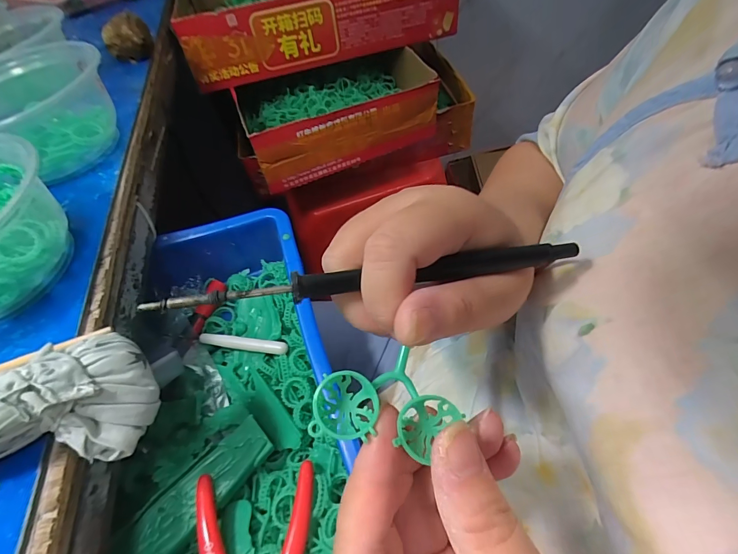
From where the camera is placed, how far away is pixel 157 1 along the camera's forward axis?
53.0 centimetres

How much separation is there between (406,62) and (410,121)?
0.146 meters

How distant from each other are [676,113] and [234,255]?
347mm

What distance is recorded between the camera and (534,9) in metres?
0.795

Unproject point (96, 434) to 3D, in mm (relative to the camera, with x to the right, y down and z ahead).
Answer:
(-132, 76, 181)

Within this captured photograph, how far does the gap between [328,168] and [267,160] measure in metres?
0.089

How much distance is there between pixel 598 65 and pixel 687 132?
3.634 feet

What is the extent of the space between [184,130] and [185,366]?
0.601m

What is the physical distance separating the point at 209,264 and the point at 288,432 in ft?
0.604

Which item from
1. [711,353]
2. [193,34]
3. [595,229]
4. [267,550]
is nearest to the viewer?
[711,353]

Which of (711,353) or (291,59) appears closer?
(711,353)

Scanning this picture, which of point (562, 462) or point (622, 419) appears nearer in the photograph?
point (622, 419)

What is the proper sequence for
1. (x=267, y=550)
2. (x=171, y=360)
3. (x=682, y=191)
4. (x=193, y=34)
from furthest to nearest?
(x=193, y=34) > (x=171, y=360) > (x=267, y=550) > (x=682, y=191)

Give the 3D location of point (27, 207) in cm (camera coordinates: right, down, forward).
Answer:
(-21.4, -4.4, 23.4)

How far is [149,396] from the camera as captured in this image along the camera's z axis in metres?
0.196

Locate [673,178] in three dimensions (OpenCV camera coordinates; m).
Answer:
(0.122, -0.040, 0.150)

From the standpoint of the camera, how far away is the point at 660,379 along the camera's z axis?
128 mm

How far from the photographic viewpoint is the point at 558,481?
182mm

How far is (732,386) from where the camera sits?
118mm

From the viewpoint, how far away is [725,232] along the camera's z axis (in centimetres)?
13.1

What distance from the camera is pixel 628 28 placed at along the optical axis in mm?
953

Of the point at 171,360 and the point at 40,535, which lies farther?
the point at 171,360

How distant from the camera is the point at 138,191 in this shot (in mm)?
323
